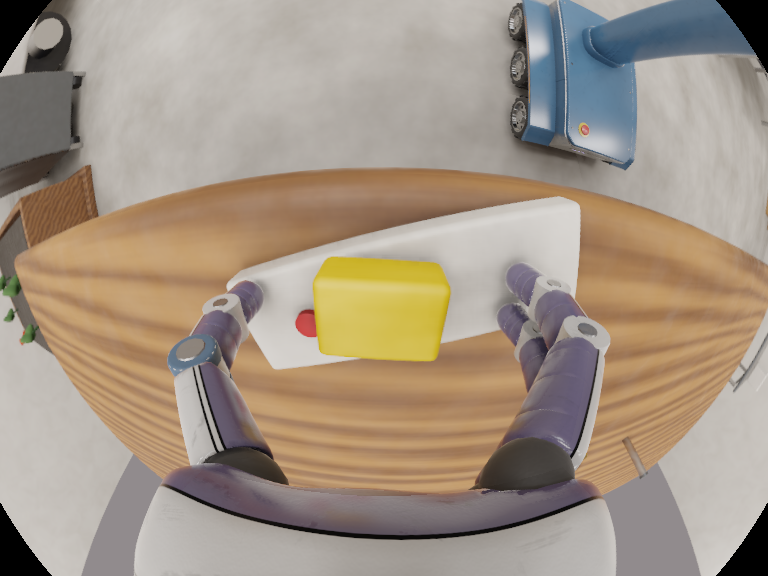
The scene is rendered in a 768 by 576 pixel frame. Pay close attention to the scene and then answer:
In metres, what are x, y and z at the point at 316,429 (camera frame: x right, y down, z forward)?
(-0.067, 0.139, 0.230)

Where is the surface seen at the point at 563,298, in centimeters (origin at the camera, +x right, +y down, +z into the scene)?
(6.5, 0.4, 8.1)

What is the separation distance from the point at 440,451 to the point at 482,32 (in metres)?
1.22

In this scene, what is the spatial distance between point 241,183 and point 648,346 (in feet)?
1.31

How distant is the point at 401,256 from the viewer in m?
0.12

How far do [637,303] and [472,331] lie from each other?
173 millimetres

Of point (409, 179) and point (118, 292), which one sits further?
point (118, 292)

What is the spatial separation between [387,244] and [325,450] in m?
0.25

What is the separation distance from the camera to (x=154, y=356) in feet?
0.65

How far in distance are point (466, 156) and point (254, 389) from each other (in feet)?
3.15

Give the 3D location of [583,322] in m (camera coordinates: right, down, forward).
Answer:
(0.064, 0.011, 0.068)

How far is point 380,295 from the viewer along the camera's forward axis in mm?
99

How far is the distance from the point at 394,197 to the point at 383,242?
0.094 ft

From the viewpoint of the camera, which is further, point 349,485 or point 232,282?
point 349,485

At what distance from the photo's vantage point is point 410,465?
266mm

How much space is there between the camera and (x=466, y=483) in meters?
0.30

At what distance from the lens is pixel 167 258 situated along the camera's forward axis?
0.15 meters

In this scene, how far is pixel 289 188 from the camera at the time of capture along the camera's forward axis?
132mm

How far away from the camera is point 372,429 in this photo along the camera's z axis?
0.739ft

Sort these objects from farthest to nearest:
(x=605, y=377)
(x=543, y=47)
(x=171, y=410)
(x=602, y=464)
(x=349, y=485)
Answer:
(x=543, y=47), (x=602, y=464), (x=349, y=485), (x=171, y=410), (x=605, y=377)

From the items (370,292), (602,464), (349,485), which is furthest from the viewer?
(602,464)

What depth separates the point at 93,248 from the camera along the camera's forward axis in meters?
0.14
